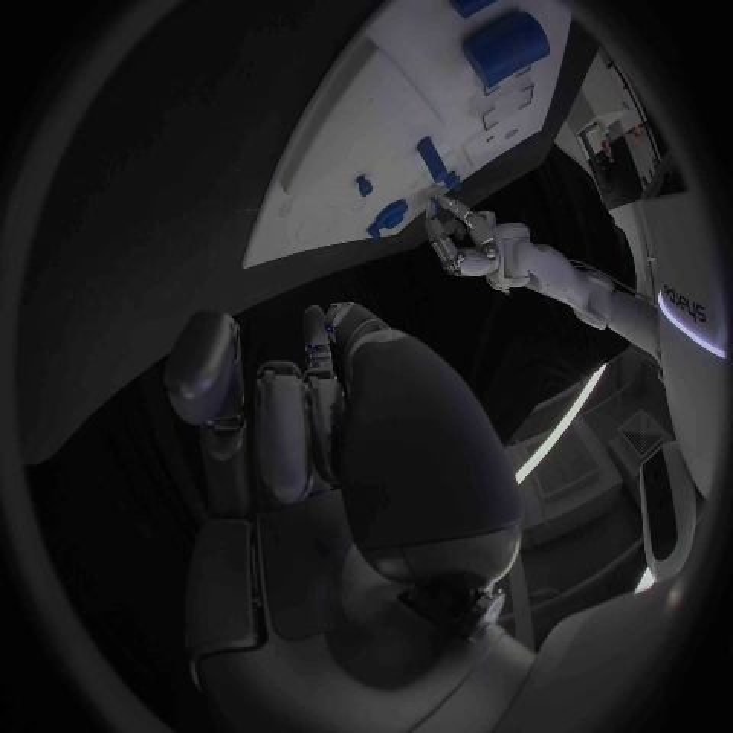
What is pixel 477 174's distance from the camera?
33.3cm

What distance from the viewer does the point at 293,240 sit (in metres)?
0.23

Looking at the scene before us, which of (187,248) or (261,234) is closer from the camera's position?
(187,248)

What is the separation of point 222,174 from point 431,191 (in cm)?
35.3

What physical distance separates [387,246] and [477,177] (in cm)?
29.6

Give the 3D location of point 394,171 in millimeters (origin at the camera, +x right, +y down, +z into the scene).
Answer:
(38, -177, 193)

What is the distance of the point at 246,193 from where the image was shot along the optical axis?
0.13 meters

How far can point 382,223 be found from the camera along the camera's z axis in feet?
1.06

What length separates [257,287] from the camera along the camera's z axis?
0.969 ft

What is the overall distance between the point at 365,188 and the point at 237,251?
144 millimetres

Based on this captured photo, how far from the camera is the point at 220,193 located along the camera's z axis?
110mm

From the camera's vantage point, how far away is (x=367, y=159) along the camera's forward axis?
0.483 ft

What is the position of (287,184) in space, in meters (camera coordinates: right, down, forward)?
(-0.056, -0.111, 0.127)

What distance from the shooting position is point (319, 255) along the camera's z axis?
0.35 m

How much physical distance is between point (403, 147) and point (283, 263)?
212mm

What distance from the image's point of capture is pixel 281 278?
1.083 feet

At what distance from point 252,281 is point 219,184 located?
0.577 ft

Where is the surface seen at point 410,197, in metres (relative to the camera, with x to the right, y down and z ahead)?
(0.083, -0.232, 0.303)

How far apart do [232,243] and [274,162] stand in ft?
0.28
